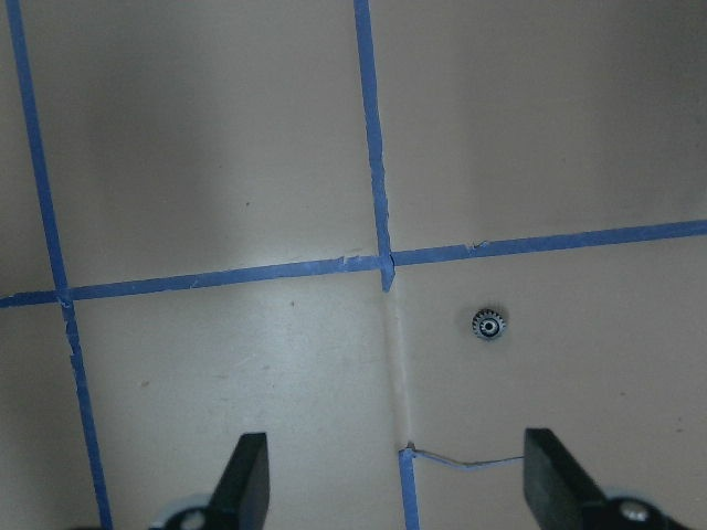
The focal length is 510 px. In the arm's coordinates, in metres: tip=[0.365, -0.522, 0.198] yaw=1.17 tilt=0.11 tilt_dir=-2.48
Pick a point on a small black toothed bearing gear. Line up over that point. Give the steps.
Small black toothed bearing gear: pixel (487, 325)
Going straight down, the gripper lands at: (401, 329)
Offset right in the image ≈ 0.059 m
Offset up in the image ≈ 0.003 m
Image right, in the arm's axes = (cos(yaw), sin(yaw)) = (cos(1.17), sin(1.17)) = (0.390, 0.921)
Image up, in the arm's axes = (-sin(yaw), cos(yaw)) = (-0.921, 0.390)
Move = offset right × image right + offset up × image up = 0.059 × (0.390, 0.921) + 0.003 × (-0.921, 0.390) = (0.020, 0.056) m
Goal = tip + move = (0.365, -0.522) + (0.020, 0.056) = (0.385, -0.466) m
Distance to move = √(0.020² + 0.056²) = 0.059 m
Already lined up (within 0.02 m)? 0.059 ≥ 0.02, so no
